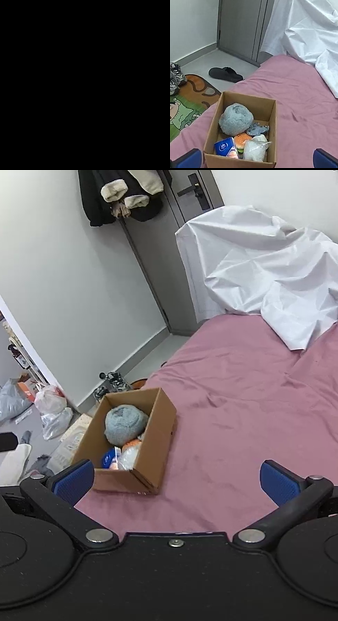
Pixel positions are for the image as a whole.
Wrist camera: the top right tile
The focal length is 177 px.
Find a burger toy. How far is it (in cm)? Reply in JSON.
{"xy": [241, 139], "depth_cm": 45.2}
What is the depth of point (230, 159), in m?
0.345
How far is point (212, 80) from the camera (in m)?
1.385
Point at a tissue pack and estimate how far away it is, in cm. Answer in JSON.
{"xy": [226, 147], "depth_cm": 42.4}
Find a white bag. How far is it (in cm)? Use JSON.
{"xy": [256, 151], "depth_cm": 38.8}
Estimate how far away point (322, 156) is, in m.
0.120
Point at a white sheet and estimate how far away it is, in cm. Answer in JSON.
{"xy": [317, 45], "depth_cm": 87.9}
